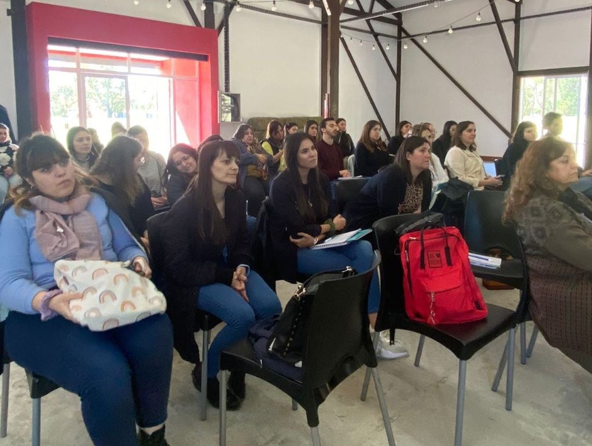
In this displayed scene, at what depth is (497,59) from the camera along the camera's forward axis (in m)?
11.9

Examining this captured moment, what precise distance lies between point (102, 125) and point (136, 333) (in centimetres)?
810

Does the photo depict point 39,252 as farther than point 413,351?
No

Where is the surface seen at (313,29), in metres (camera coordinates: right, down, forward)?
(0.39, -4.40, 11.55)

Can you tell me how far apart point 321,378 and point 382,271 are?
71 cm

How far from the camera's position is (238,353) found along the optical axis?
178 cm

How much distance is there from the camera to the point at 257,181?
199 inches

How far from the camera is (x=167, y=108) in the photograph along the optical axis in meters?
10.0

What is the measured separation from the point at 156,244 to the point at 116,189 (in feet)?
2.17

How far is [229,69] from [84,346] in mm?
9046

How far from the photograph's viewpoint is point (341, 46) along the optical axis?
40.4ft

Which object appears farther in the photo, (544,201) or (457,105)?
(457,105)

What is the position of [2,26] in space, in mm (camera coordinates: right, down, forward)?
(-4186, -2803, 7246)

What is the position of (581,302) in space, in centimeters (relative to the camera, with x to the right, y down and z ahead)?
(114, 32, 203)

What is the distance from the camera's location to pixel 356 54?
41.7 ft

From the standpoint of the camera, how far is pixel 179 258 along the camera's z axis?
220 cm

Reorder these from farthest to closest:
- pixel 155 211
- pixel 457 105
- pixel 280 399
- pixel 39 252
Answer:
pixel 457 105 > pixel 155 211 > pixel 280 399 > pixel 39 252

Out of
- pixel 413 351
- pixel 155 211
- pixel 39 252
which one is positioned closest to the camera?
pixel 39 252

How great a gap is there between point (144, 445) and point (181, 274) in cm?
70

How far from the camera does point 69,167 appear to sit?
6.37 ft

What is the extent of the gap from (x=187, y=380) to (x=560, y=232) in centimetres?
186

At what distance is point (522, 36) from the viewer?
449 inches

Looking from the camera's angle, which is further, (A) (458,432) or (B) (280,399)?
(B) (280,399)
